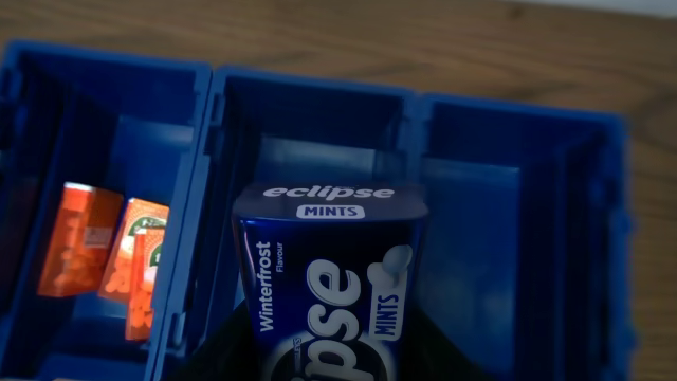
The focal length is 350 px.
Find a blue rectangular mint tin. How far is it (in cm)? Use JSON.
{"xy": [328, 237], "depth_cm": 6.3}
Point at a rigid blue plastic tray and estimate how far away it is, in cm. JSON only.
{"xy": [125, 123], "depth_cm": 23.5}
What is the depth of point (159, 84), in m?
0.183
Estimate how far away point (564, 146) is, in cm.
19.5
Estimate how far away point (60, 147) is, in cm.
18.8
